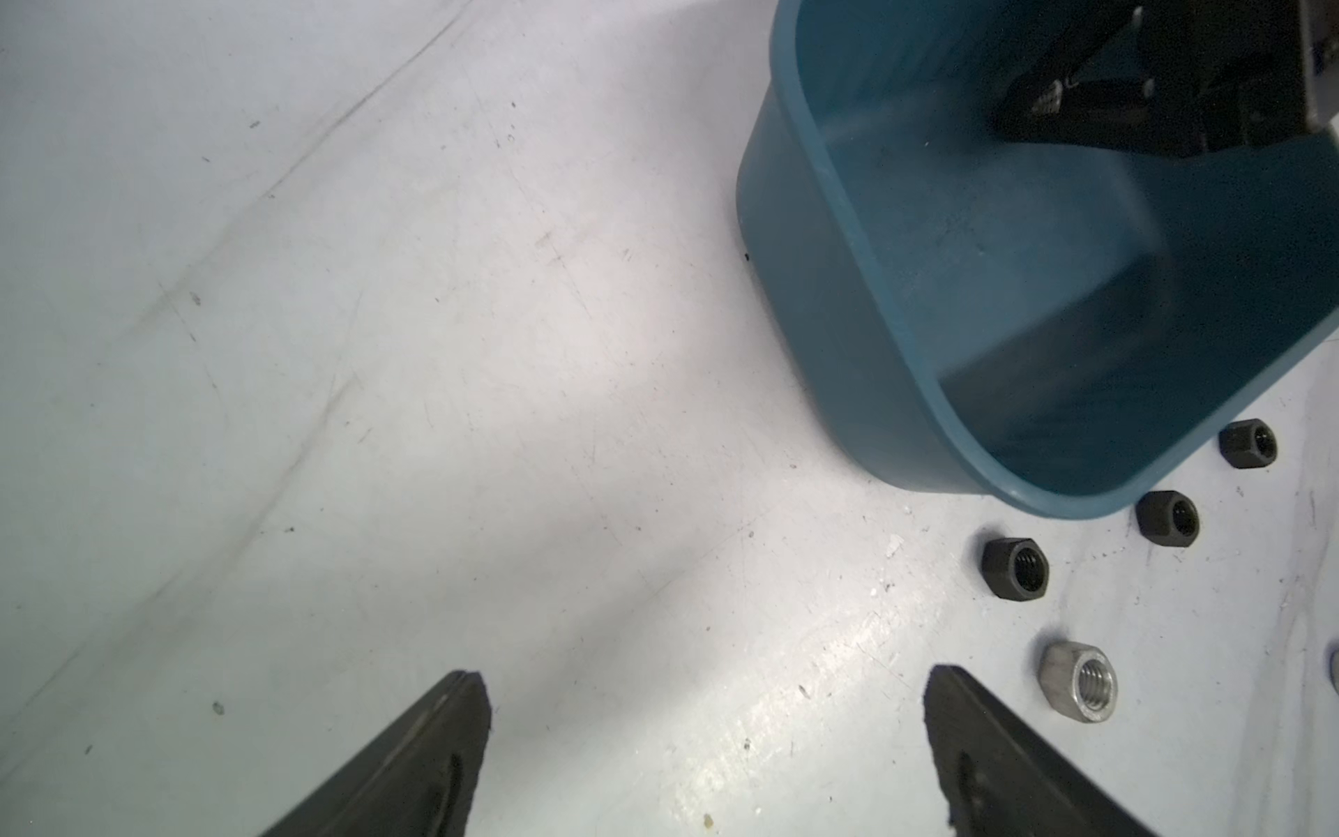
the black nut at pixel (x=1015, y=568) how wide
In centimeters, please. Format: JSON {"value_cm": 2.6}
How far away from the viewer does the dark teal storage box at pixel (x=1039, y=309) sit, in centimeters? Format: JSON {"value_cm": 21.4}
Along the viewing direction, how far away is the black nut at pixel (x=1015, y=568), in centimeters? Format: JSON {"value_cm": 18.8}
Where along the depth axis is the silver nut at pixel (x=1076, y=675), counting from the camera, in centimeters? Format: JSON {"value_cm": 17.7}
